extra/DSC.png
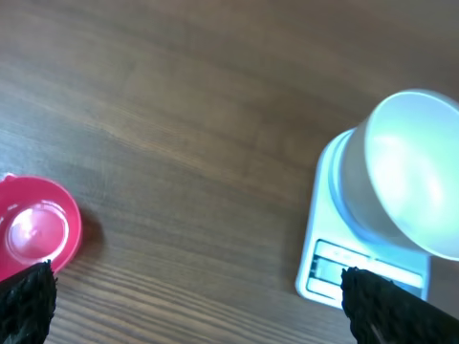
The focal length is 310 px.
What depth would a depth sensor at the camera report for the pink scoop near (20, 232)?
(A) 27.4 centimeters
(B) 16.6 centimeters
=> A
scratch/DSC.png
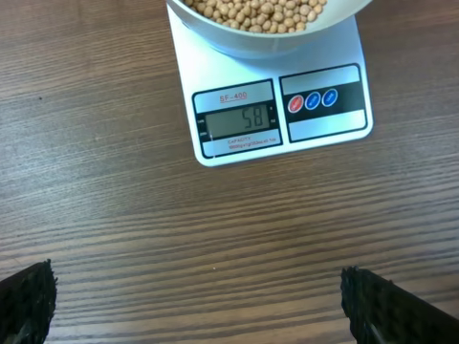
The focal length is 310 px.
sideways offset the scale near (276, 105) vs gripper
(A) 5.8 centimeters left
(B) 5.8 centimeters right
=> B
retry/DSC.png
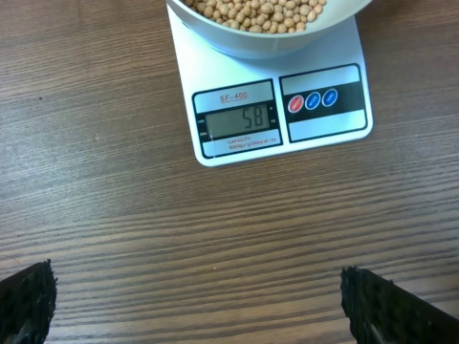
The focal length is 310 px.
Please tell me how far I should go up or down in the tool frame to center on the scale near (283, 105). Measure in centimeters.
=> 0.9 centimeters up
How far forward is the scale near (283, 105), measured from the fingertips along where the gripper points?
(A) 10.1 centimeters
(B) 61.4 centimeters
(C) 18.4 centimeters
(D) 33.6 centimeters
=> C
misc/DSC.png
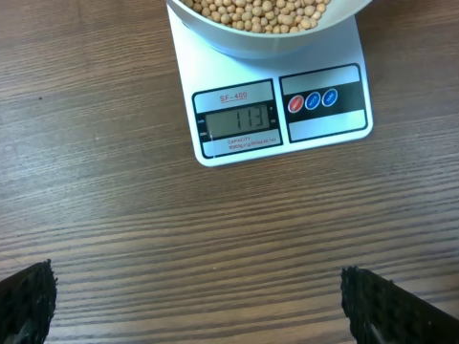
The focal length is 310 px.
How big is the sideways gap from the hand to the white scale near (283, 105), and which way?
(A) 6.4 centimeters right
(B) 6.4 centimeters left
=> A
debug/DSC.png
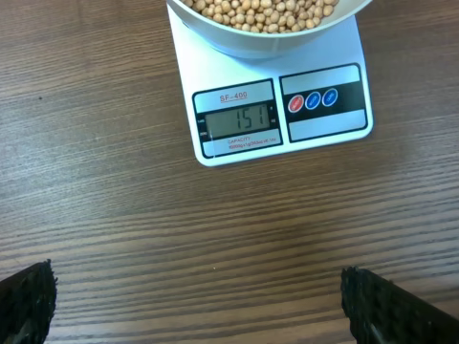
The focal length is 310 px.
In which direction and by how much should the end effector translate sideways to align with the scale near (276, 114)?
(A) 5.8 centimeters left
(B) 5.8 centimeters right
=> B
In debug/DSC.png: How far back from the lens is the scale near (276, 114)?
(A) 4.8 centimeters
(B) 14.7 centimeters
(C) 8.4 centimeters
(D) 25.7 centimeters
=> D
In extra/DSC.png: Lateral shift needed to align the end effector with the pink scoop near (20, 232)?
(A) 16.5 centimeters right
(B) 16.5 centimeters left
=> B
